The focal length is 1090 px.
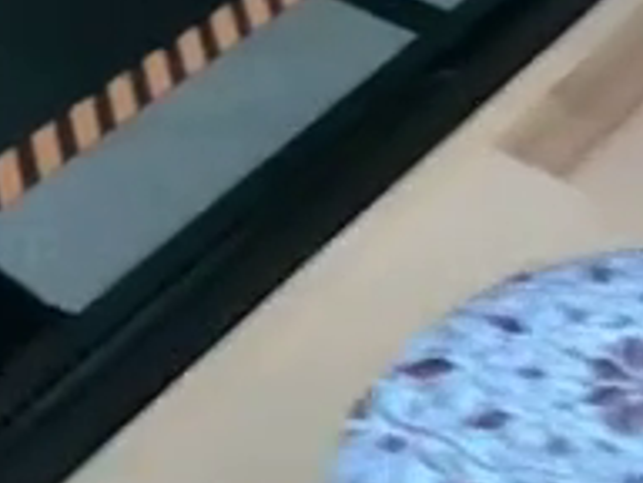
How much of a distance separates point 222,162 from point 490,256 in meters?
1.36

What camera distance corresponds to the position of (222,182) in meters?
1.48

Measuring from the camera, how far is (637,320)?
9.5cm

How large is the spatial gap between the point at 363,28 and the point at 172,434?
61.60 inches

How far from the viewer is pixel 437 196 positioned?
0.17m

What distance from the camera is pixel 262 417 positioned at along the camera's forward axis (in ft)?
0.48

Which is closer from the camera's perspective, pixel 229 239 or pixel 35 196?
pixel 229 239

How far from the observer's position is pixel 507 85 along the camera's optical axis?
0.619 ft

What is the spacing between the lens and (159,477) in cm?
14.4

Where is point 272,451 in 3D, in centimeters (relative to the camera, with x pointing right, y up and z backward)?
(-0.6, -2.7, -14.4)

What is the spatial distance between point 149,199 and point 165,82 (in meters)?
0.24

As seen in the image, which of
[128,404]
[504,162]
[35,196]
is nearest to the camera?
[128,404]

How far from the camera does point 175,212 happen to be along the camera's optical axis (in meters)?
1.45

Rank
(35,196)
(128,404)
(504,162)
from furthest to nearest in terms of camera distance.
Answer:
(35,196), (504,162), (128,404)

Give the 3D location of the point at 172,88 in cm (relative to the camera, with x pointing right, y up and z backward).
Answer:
(-19.9, 20.7, -163.7)

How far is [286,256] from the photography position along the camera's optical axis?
168 mm

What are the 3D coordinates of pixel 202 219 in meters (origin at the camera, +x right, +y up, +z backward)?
(-0.017, 0.003, -0.176)

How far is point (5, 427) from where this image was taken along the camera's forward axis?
154 mm

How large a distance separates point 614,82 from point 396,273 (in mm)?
55
